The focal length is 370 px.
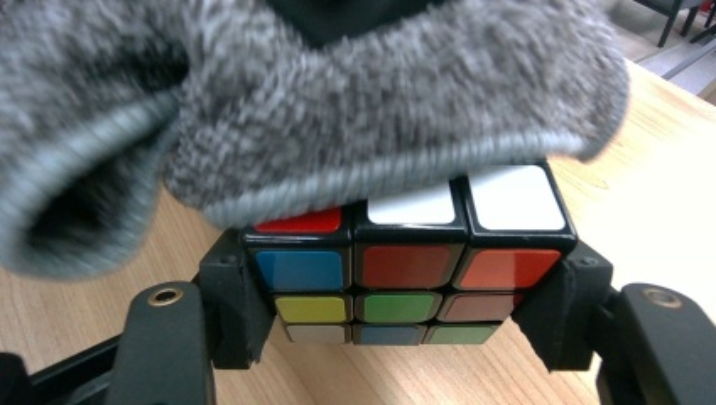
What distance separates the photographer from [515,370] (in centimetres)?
15.2

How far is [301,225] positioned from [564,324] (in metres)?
0.06

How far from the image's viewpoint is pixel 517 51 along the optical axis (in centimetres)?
7.9

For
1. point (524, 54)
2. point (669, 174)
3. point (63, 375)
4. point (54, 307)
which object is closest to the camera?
point (63, 375)

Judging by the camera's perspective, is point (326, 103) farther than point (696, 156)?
No

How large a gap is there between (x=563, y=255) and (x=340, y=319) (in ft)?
0.17

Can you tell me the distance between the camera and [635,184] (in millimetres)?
255

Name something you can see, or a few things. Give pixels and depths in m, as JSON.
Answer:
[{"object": "puzzle cube", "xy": [409, 267], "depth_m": 0.074}]

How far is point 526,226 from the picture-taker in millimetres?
69

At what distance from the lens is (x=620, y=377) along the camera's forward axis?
0.213ft

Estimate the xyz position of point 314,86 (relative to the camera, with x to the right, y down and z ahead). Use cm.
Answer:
(-0.9, -2.4, 7.6)

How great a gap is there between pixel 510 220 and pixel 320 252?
0.04 meters

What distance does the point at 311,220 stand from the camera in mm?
69

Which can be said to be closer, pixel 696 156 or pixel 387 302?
pixel 387 302

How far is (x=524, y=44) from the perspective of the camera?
79mm

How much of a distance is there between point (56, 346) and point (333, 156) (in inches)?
5.05

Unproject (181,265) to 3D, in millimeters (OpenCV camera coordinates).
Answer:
(-75, 27, 157)

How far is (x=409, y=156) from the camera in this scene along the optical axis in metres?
0.08
